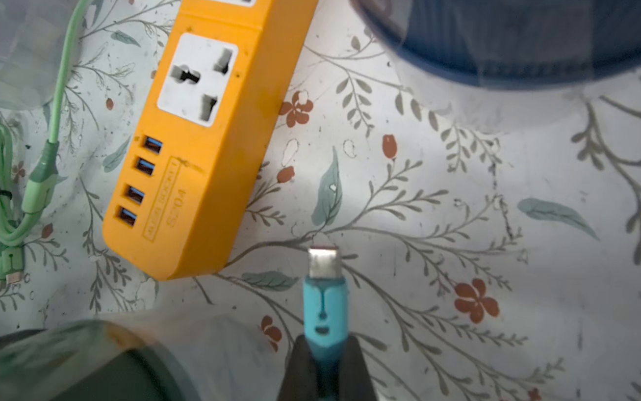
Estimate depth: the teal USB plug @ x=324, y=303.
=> 80 millimeters
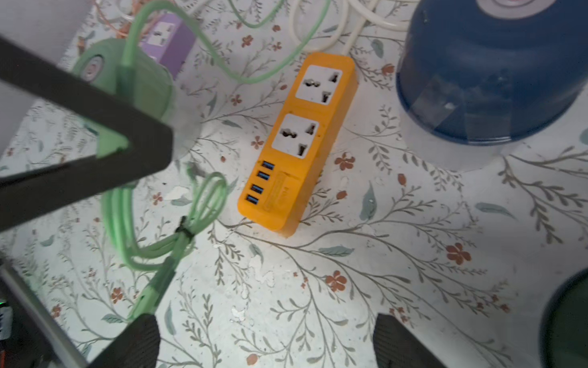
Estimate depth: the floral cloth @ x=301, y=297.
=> 227 millimeters
